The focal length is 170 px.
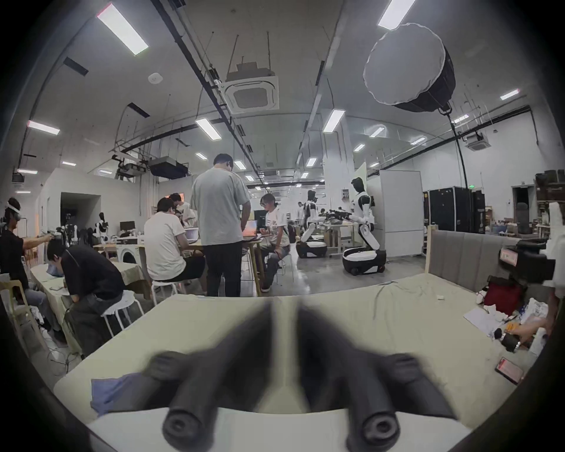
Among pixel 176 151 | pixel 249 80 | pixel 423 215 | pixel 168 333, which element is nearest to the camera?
pixel 168 333

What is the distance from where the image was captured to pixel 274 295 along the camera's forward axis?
2030 millimetres

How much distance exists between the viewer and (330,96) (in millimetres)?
4339

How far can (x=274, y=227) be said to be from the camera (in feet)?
7.801

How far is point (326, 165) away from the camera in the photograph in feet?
18.889

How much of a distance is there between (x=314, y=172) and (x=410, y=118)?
5220 millimetres

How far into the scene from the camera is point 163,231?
1.282 m

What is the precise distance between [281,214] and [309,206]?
1.483 meters

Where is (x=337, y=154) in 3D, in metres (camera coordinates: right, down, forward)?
(1.999, -2.647, 5.632)

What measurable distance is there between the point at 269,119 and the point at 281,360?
7.107 meters

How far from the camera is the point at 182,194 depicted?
6238 millimetres

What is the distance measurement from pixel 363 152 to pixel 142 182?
9.955 metres

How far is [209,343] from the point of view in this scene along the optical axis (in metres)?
0.557

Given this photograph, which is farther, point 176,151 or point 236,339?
point 176,151

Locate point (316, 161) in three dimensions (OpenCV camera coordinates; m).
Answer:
(1.429, -2.819, 6.781)

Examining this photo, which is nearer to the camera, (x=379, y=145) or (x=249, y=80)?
(x=249, y=80)

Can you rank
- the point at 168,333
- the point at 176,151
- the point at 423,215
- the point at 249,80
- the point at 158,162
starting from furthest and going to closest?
the point at 176,151 → the point at 158,162 → the point at 423,215 → the point at 249,80 → the point at 168,333

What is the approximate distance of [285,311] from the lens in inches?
32.89

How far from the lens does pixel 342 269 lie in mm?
2814

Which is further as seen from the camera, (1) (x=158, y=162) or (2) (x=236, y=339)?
(1) (x=158, y=162)

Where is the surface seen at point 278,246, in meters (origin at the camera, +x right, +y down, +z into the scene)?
(-0.062, 0.278, 2.307)

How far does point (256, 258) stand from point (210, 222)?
1185 mm

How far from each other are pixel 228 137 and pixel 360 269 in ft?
21.257
